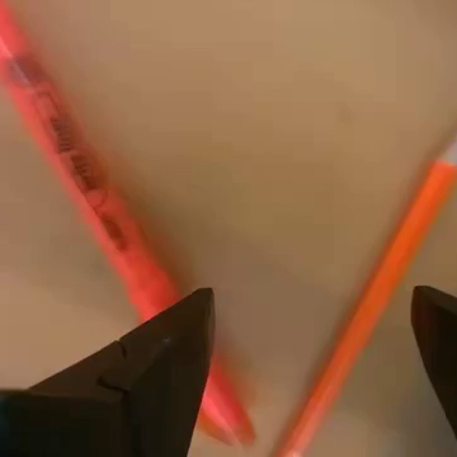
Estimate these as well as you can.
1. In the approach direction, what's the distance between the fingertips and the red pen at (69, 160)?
0.9 cm
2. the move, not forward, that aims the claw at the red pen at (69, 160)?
6.3 cm left, then 3.6 cm up
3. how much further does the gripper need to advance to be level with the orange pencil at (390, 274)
1.9 cm
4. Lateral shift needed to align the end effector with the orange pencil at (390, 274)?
2.6 cm right
